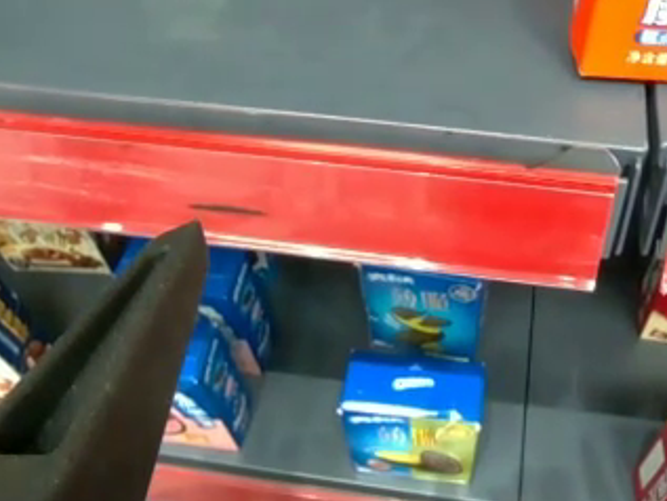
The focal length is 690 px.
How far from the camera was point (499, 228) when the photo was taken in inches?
8.97

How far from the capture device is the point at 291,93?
0.787 ft

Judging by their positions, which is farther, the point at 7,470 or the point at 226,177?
the point at 226,177

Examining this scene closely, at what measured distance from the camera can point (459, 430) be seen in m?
0.49

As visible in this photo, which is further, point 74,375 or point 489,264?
point 489,264

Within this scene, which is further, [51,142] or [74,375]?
[51,142]

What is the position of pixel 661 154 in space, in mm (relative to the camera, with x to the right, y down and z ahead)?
(105, -31, 209)

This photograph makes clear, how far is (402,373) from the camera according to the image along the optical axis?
49.5 cm

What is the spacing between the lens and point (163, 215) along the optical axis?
256 mm

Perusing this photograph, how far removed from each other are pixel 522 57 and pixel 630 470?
18.13 inches

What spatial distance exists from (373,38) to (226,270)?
336 millimetres

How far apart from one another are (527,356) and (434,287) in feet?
0.49

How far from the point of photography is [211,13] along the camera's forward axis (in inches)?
10.62

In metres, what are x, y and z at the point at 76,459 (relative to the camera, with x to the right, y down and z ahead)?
(-0.028, 0.023, 0.081)

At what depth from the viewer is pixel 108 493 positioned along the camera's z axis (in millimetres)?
88

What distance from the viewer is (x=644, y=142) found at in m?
0.21

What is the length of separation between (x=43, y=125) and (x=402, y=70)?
0.12m

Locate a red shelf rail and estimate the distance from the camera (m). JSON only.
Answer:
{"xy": [177, 156], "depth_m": 0.240}
